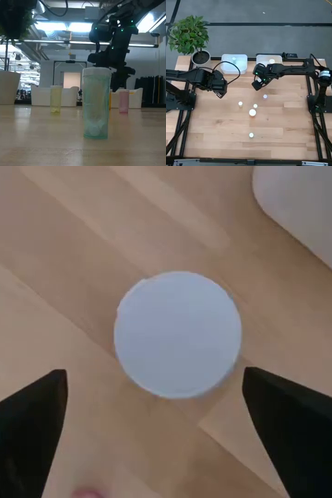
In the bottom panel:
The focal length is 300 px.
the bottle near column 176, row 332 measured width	4.4 centimeters.
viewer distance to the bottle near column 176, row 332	10.4 centimeters.
